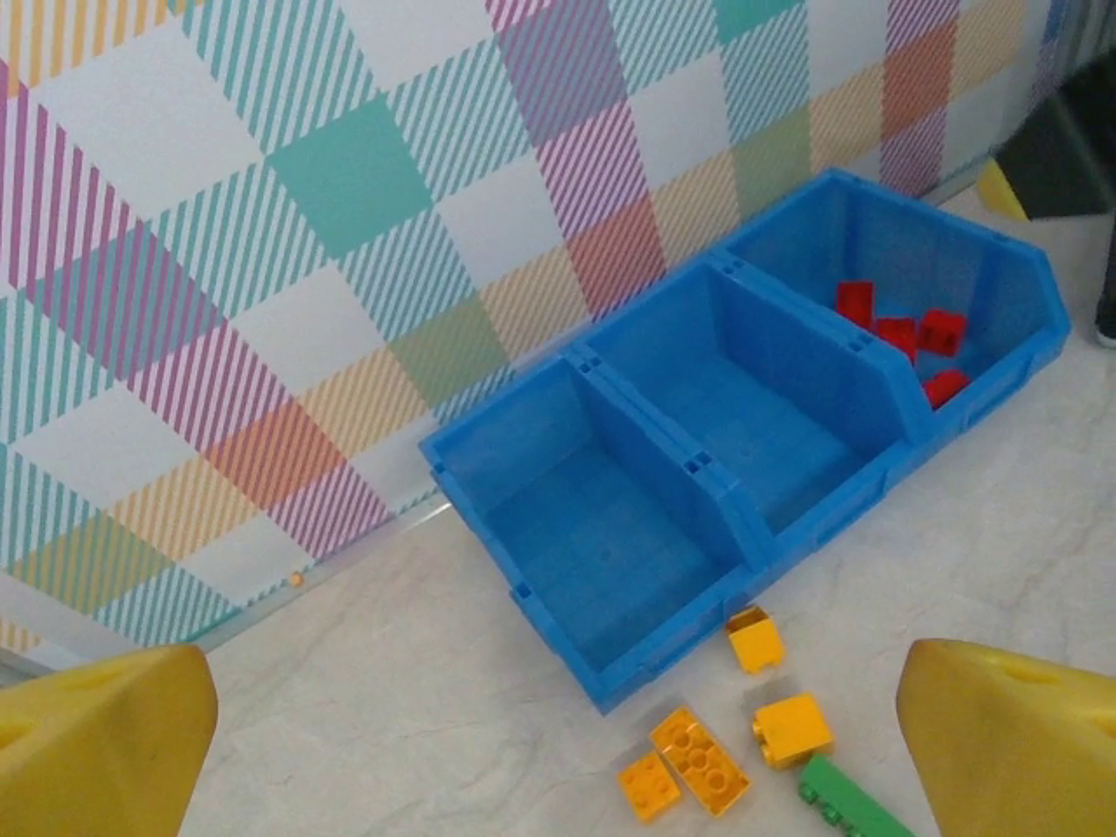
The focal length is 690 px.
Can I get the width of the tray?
9.7 inches
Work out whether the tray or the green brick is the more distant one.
the tray
